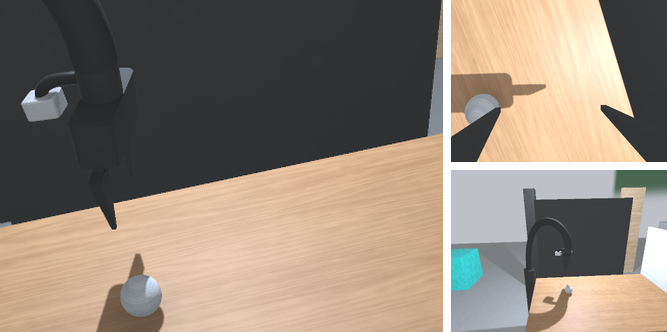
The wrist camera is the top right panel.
In this photo, of the surface at x=657, y=56 and the ball at x=479, y=107, the one closer to the camera is the ball at x=479, y=107.
A straight line from the ball at x=479, y=107 to the surface at x=595, y=68 would be seventeen centimetres long.
Looking through the camera, the surface at x=481, y=62 is about twenty centimetres away.
The surface at x=572, y=59 lies at a distance from the surface at x=467, y=34 of about sixteen centimetres.
Measured from the camera, the surface at x=467, y=34 is nineteen centimetres away.
The distance from the surface at x=564, y=39 to the surface at x=536, y=46 is four centimetres.
Along the camera's viewing axis, the surface at x=572, y=59 is twenty-two centimetres out.
